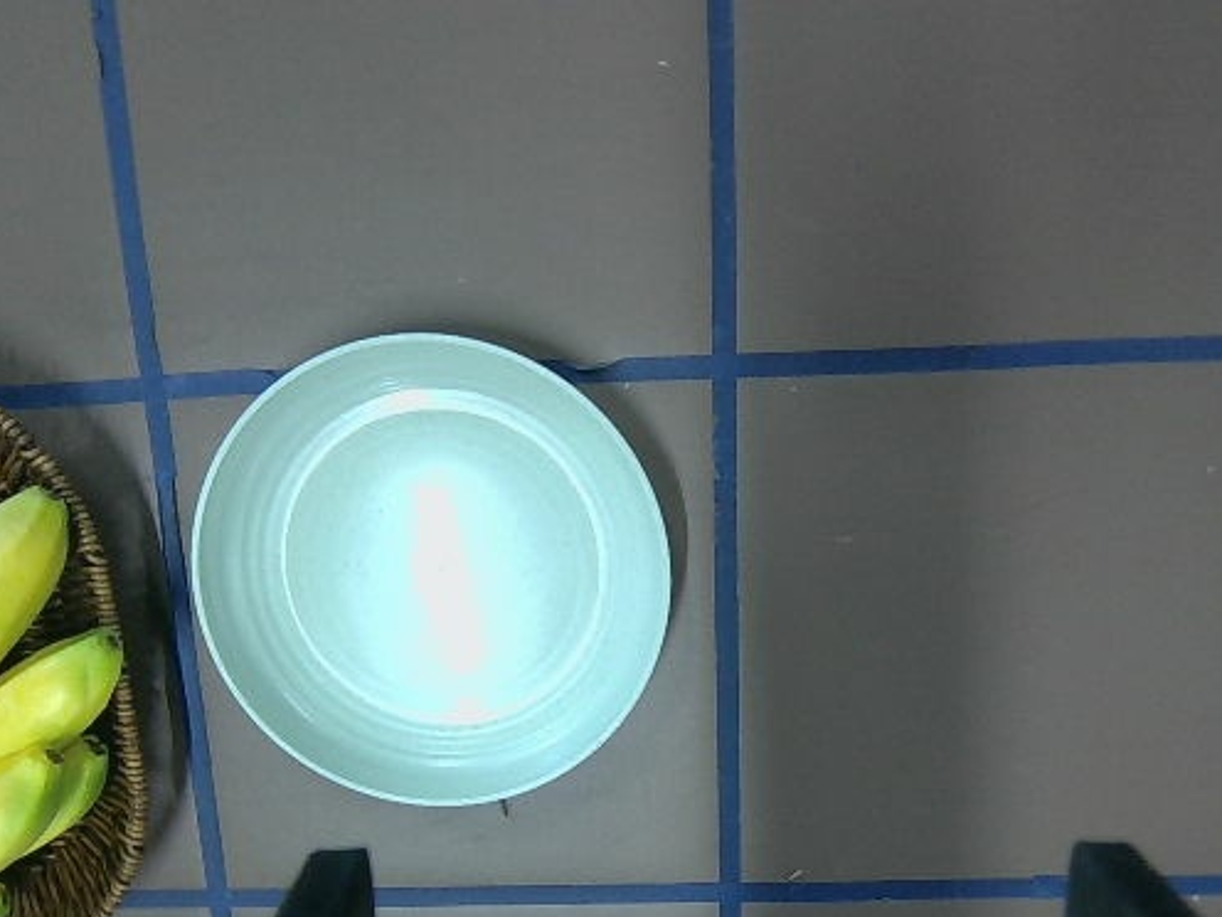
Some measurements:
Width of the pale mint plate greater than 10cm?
Yes.

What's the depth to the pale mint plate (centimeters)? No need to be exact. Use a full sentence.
The pale mint plate appears at a camera distance of 49cm.

